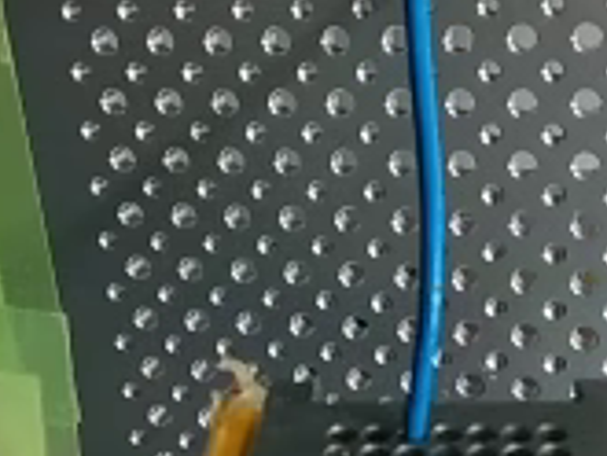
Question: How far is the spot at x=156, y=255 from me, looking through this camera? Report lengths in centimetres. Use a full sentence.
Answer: The spot at x=156, y=255 sits 40.3 cm from the camera.

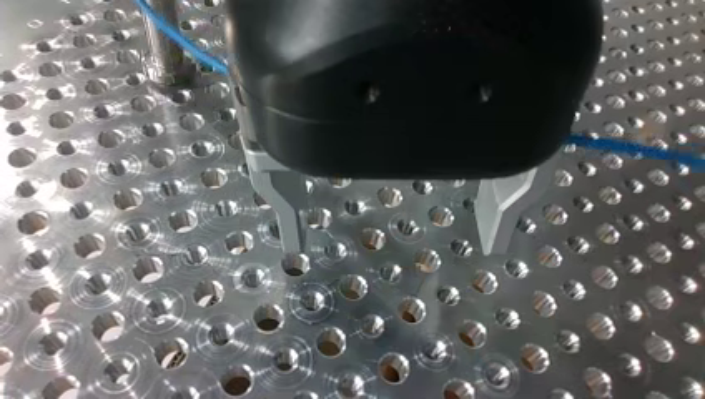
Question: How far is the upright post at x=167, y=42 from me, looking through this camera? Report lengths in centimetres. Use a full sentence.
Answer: The upright post at x=167, y=42 sits 18.7 cm from the camera.

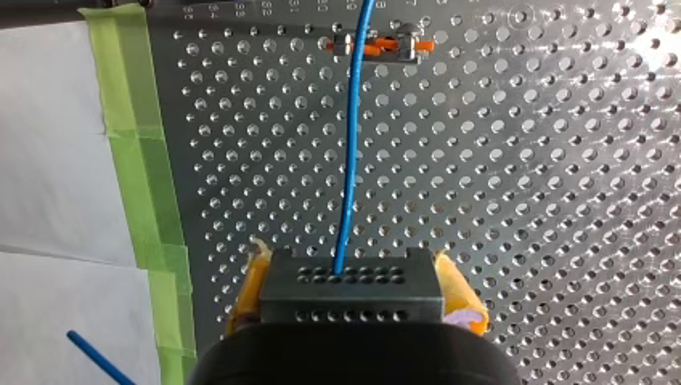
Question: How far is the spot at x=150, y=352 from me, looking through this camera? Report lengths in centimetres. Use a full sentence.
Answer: The spot at x=150, y=352 sits 46.7 cm from the camera.

